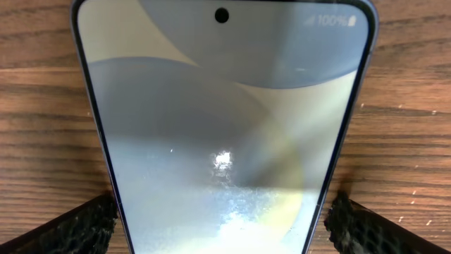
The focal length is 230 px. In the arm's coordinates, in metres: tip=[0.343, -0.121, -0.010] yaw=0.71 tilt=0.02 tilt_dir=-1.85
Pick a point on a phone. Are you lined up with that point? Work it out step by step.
Phone: pixel (219, 106)
Spot straight below the gripper: (223, 208)
Offset right in the image ≈ -0.001 m
Offset up in the image ≈ 0.047 m
Image right, in the arm's axes = (cos(yaw), sin(yaw)) = (cos(0.71), sin(0.71)) = (0.758, 0.652)
Image up, in the arm's axes = (-sin(yaw), cos(yaw)) = (-0.652, 0.758)
Move = offset right · image right + offset up · image up = -0.001 · (0.758, 0.652) + 0.047 · (-0.652, 0.758) = (-0.031, 0.035) m
Target = tip + move = (0.343, -0.121) + (-0.031, 0.035) = (0.312, -0.086) m
Distance to move = √((-0.031)² + 0.035²) = 0.047 m
Lined up (within 0.02 m)? 0.047 ≥ 0.02, so no
